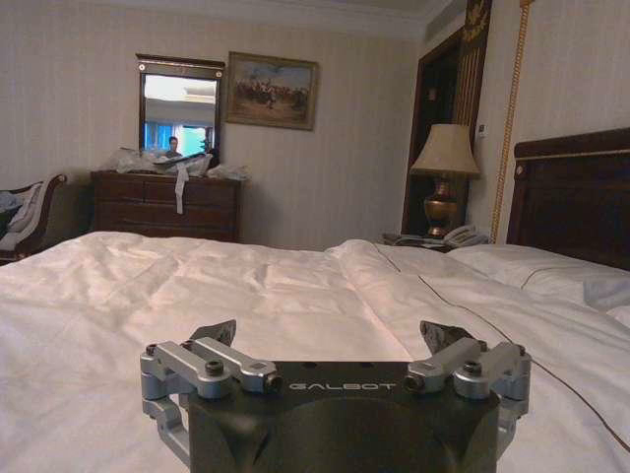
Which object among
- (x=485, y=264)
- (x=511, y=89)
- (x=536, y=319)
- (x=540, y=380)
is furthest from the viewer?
(x=511, y=89)

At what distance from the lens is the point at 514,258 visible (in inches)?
60.86

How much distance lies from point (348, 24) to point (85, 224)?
301.1 cm

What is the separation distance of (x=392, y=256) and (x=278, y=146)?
2458 millimetres

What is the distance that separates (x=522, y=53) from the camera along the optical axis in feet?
7.03

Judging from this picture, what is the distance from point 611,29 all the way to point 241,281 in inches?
71.33

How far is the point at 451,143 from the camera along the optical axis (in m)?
2.37

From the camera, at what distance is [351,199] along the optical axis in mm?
3818

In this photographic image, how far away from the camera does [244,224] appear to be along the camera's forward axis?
373.4cm

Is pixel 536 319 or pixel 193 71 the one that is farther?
pixel 193 71

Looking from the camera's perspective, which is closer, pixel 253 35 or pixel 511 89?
pixel 511 89

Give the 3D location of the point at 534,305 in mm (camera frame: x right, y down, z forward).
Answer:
(502, 150, 860)

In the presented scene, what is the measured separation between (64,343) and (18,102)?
12.012 ft

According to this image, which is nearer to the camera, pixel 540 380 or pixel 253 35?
pixel 540 380

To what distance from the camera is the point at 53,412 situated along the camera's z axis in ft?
1.62

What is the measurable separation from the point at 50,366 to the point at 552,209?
1.98 metres

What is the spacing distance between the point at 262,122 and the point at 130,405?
10.978 ft

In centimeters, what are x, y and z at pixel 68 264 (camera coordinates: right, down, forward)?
(-75.0, 7.9, 118.4)

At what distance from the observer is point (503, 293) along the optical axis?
36.87 inches

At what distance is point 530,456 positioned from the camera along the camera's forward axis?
1.389ft

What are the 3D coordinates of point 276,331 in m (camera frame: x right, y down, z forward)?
(-0.070, 0.187, 0.782)

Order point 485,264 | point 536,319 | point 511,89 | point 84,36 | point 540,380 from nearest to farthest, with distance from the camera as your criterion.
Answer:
point 540,380 < point 536,319 < point 485,264 < point 511,89 < point 84,36

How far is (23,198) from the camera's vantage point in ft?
10.45
